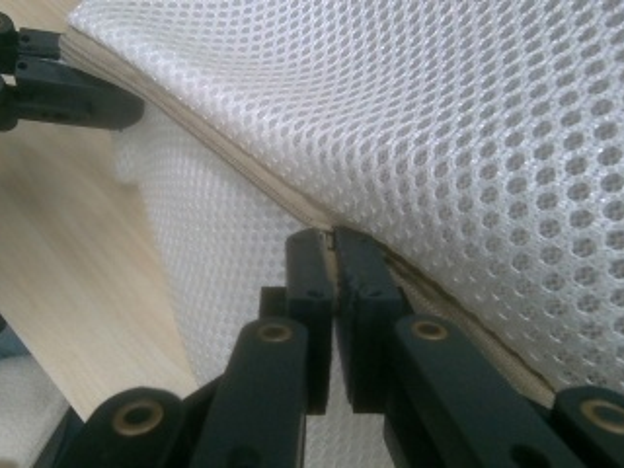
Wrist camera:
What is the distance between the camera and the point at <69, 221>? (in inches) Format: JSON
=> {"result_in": 8.1}
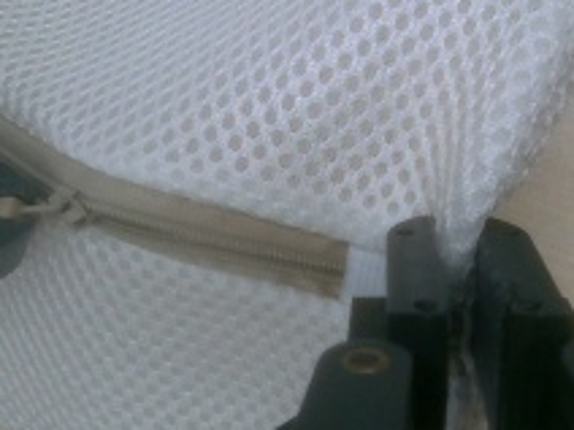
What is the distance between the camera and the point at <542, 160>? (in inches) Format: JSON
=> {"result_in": 6.2}
